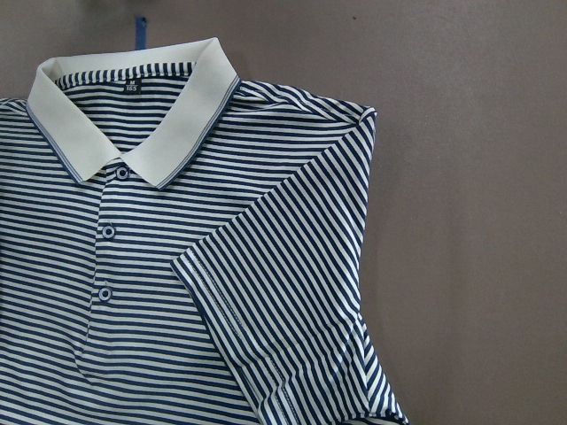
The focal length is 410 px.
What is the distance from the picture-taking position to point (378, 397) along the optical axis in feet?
0.89

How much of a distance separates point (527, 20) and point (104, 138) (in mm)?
346

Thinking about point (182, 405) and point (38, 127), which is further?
point (38, 127)

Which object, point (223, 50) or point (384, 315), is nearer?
point (384, 315)

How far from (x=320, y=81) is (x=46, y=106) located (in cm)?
23.3

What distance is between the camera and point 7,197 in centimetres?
35.7

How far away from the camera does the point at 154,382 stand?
0.31 metres

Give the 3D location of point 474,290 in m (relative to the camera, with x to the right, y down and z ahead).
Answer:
(0.132, 0.055, 0.285)

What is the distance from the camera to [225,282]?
0.31 m

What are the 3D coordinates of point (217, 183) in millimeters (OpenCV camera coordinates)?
(-54, -22, 327)

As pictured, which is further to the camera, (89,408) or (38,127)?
(38,127)

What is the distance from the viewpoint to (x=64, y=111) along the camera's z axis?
0.35 m

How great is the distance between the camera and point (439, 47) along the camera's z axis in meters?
0.31

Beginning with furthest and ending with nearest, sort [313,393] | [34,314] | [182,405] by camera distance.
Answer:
1. [34,314]
2. [182,405]
3. [313,393]

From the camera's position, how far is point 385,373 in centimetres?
28.7

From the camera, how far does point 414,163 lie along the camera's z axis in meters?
0.31

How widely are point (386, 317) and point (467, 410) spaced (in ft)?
0.26

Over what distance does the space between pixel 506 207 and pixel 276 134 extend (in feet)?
0.58

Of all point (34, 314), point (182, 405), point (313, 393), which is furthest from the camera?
point (34, 314)

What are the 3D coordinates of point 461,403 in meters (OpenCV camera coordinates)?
(0.119, 0.130, 0.275)

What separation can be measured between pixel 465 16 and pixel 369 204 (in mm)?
163

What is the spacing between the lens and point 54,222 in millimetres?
345
